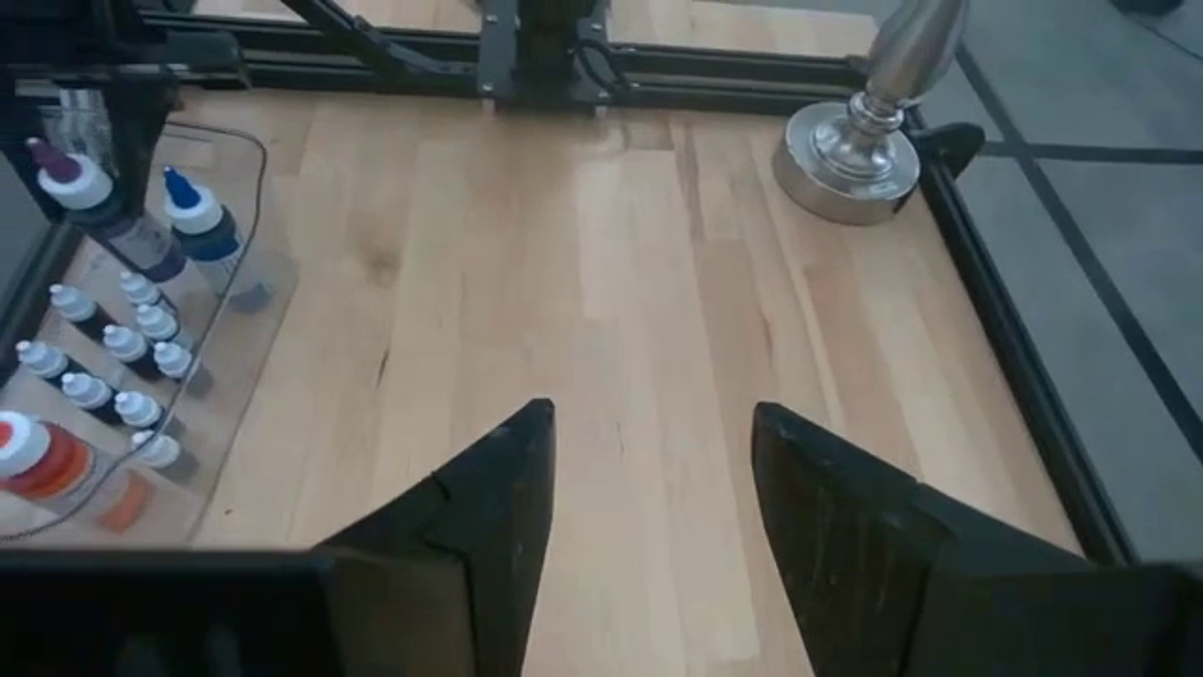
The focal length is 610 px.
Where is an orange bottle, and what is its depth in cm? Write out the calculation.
Pixel: (51, 467)
Opposite edges: (51, 510), (80, 441)
Apparent size = sqrt((80 - 51)^2 + (510 - 441)^2) = 75 px
Physical size ≈ 4.0 cm
Depth = focal length * physical size / apparent size = 610 * 4.0 / 75 = 32.5 cm
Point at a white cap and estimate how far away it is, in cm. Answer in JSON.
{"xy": [72, 303], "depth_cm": 38.6}
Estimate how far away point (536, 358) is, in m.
0.45
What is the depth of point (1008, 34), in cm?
235.2
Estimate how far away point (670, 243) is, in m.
0.52
